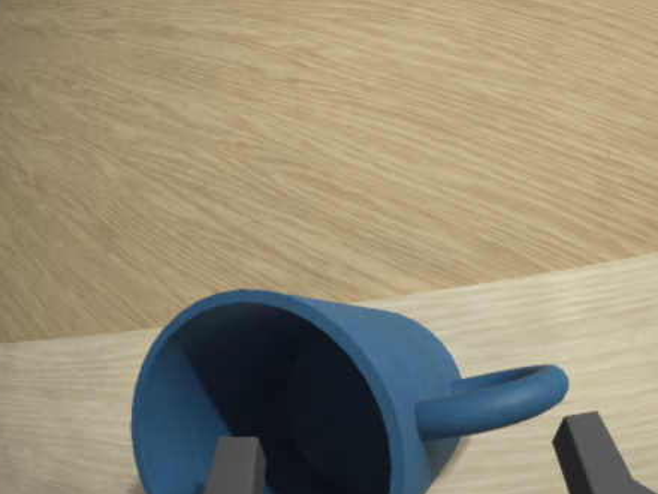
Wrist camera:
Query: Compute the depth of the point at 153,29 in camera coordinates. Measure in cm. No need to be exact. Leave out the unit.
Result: 29
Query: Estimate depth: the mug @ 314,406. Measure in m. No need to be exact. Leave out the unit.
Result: 0.19
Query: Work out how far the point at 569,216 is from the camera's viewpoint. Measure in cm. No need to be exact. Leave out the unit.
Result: 17
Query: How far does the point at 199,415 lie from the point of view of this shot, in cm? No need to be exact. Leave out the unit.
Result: 15
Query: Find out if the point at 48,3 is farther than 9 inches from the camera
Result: yes
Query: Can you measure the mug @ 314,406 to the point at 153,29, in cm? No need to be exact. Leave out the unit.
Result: 26
